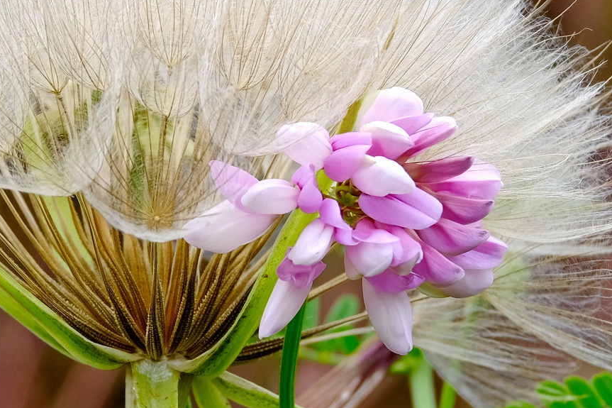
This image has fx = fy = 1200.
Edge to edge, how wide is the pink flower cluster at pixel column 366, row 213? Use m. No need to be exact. It measures about 0.03 meters.
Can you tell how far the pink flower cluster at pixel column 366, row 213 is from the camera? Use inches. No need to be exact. It's about 5 inches away.
